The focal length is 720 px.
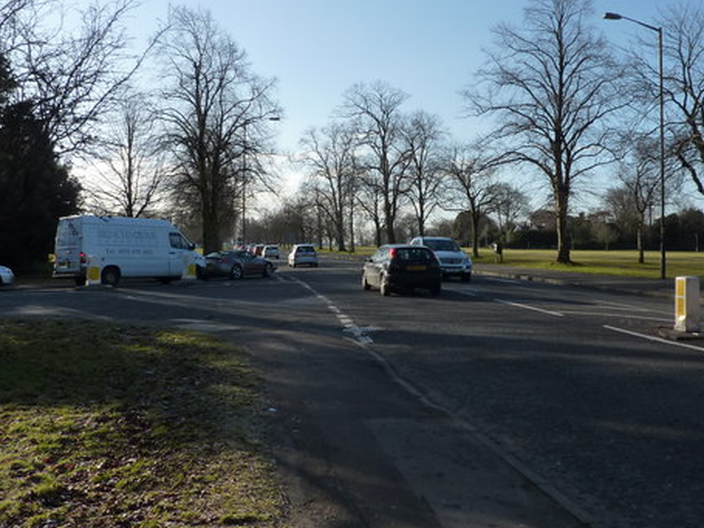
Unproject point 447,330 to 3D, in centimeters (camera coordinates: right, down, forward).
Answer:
(189, 130, 1414)

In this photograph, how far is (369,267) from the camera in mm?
25107

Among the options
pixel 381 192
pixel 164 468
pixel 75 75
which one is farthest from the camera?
pixel 381 192

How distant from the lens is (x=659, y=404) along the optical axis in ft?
25.5

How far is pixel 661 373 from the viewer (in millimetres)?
9496

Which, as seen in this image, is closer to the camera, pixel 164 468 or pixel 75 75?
pixel 164 468

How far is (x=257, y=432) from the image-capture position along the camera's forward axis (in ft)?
21.8

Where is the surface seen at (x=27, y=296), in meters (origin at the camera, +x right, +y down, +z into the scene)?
(-10.09, 1.00, 22.82)

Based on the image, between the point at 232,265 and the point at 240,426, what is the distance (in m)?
29.9

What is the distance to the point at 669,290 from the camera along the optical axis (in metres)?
25.2

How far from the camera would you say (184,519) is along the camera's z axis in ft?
15.0

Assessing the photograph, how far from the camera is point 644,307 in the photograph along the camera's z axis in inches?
764

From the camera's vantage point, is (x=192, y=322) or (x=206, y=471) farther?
(x=192, y=322)

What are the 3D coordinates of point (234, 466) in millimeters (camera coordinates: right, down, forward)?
(-892, 1541, 5580)

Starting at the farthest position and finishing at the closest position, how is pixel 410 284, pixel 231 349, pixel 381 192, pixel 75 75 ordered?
pixel 381 192 → pixel 410 284 → pixel 231 349 → pixel 75 75

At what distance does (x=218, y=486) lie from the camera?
5.13 metres

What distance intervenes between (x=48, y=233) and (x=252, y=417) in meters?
35.4

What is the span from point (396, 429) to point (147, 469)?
2.36 m

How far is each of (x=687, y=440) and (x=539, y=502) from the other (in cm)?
234

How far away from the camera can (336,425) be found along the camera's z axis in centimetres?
703

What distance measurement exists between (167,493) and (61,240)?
82.2 feet

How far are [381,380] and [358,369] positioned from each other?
0.78 meters

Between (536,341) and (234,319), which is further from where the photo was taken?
(234,319)
